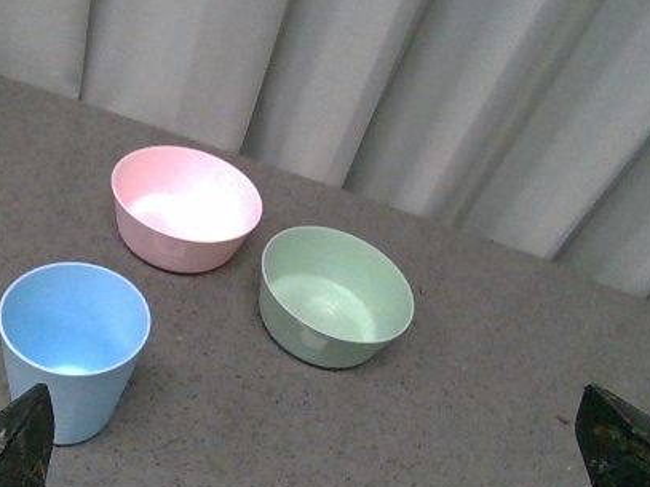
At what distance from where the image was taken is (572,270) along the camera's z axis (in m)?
0.71

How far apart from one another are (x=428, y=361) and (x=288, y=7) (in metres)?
0.34

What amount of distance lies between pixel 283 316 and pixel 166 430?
0.361 feet

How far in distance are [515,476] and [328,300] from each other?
0.607ft

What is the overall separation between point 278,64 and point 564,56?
10.69 inches

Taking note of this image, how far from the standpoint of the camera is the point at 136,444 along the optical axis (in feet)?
1.18

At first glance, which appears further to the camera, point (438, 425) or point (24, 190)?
point (24, 190)

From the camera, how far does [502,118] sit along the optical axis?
2.165 feet

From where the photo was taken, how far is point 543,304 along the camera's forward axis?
63.8 centimetres

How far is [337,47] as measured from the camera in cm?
59.1

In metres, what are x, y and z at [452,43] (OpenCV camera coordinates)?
(0.116, -0.184, 0.609)

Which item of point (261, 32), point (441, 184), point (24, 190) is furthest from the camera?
point (441, 184)

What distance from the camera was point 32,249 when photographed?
17.59 inches

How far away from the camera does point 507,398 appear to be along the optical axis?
0.51m

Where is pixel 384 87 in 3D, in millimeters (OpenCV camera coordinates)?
(54, -148, 617)

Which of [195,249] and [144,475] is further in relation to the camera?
[195,249]

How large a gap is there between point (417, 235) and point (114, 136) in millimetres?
315

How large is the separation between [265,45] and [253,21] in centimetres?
2.9

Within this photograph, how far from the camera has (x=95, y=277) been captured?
348 millimetres

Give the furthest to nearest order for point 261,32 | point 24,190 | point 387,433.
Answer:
point 261,32
point 24,190
point 387,433

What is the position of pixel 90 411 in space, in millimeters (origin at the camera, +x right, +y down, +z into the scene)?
(-123, 88, 319)

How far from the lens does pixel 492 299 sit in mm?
613
